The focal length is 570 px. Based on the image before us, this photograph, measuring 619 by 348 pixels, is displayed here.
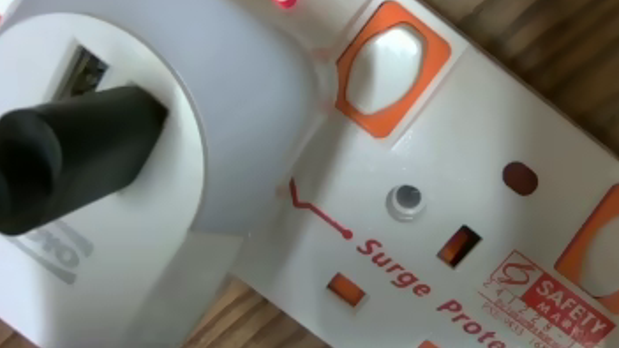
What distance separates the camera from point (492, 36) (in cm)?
11.6

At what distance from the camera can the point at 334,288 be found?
0.113m

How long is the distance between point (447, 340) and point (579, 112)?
55 millimetres

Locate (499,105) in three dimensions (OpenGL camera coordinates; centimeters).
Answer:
(3.4, 1.2, -9.9)

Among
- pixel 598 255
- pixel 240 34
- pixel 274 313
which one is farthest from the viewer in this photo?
pixel 274 313

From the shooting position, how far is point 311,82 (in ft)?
0.259

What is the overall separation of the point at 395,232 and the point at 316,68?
0.039 m

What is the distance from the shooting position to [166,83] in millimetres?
74

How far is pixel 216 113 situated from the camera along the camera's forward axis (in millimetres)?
74

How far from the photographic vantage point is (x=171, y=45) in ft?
0.241

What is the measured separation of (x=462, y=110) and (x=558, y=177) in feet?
0.069

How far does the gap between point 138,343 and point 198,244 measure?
20 millimetres

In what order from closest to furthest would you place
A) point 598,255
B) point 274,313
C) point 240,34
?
point 240,34 < point 598,255 < point 274,313

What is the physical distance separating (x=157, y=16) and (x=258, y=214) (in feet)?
0.097

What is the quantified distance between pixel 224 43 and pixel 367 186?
1.64 inches

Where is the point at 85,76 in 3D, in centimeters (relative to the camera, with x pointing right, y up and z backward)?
(-2.9, 1.3, -7.9)

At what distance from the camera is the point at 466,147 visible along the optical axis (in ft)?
0.325

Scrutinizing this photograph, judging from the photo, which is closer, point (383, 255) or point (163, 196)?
point (163, 196)

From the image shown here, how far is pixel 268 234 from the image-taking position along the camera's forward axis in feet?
0.371

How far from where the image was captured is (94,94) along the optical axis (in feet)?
0.229

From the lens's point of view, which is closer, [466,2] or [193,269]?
[193,269]

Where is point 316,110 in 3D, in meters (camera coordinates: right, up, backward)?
(0.001, 0.009, -0.082)

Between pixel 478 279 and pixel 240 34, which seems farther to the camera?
pixel 478 279
